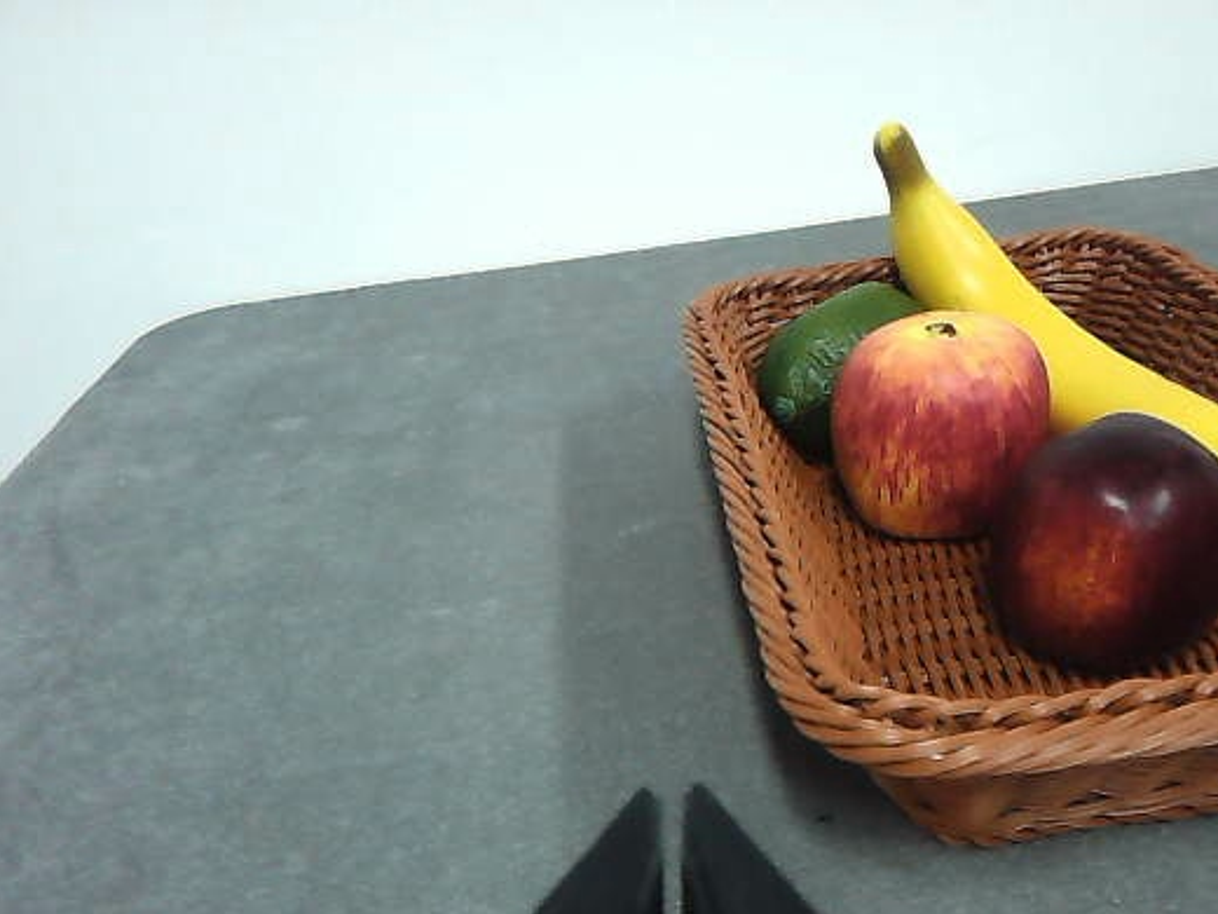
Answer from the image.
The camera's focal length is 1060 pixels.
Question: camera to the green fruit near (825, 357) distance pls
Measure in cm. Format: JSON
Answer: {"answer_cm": 38.6}

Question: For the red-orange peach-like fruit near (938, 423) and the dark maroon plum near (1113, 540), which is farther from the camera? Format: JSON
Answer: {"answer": "red-orange peach-like fruit"}

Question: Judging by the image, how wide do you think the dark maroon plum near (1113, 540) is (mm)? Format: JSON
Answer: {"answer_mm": 59}

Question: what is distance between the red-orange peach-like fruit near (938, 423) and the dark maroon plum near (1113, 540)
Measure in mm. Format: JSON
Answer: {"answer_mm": 73}

